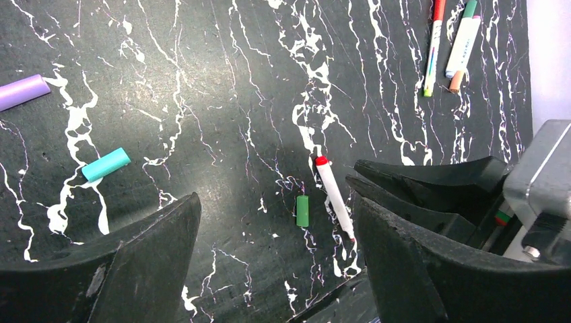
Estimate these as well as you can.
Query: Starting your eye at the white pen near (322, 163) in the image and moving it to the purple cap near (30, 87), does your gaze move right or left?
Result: left
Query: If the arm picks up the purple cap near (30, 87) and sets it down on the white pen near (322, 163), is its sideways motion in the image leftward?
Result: no
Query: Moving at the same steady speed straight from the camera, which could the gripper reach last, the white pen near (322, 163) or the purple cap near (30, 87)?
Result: the white pen
